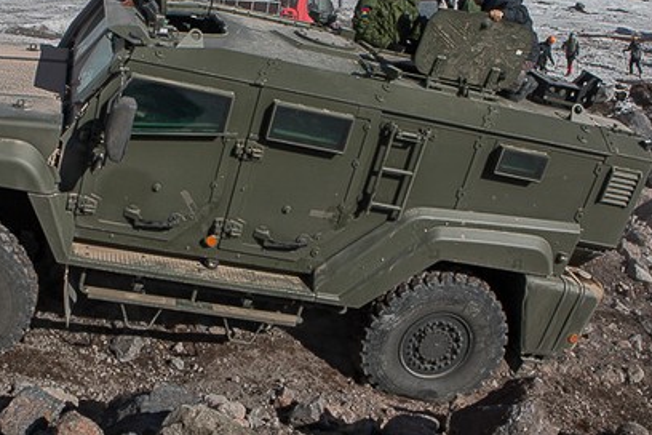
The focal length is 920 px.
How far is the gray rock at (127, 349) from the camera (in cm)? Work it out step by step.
Endpoints: (109, 346), (144, 345)
Real span ≈ 23.9 cm
Span in pixels = √((144 - 109)² + (346 - 345)²) = 35 px
Depth = focal length × real span / span in pixels = 920 × 23.9 / 35 = 628.2 cm
